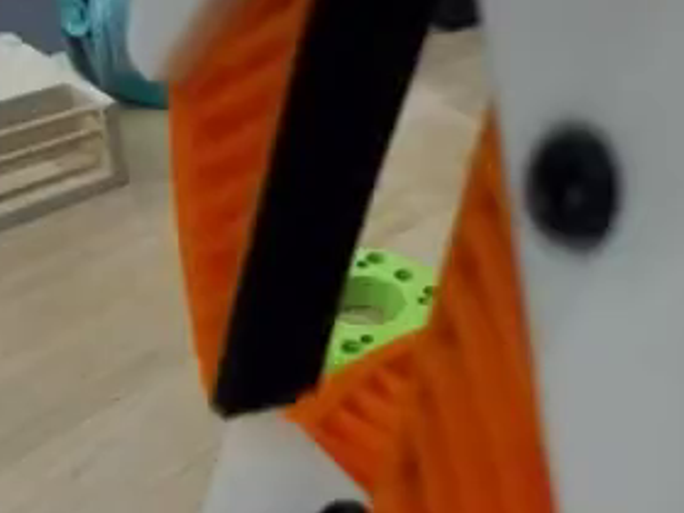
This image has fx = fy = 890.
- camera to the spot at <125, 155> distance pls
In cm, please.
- The camera is 56.7 centimetres from the spot at <125, 155>.
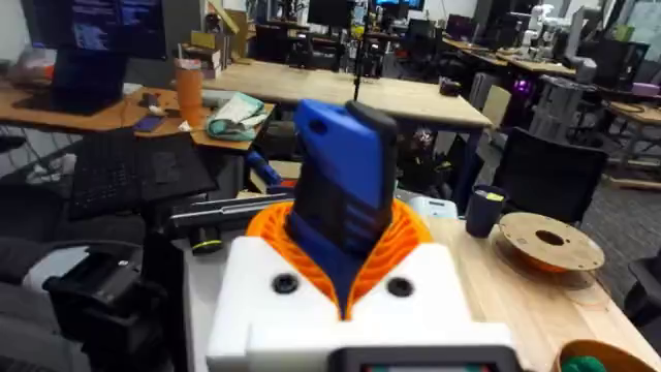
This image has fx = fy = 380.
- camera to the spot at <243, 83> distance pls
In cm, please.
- The camera is 240.7 centimetres from the spot at <243, 83>.
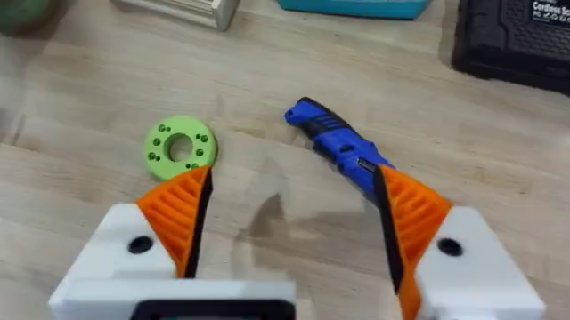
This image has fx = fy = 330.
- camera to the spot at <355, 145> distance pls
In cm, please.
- The camera is 39.6 centimetres from the spot at <355, 145>.
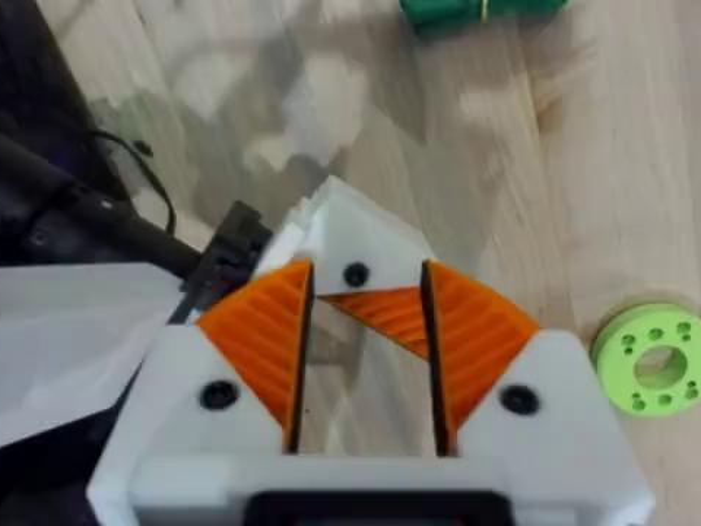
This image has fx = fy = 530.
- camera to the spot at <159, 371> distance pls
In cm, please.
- The camera is 13.2 centimetres from the spot at <159, 371>.
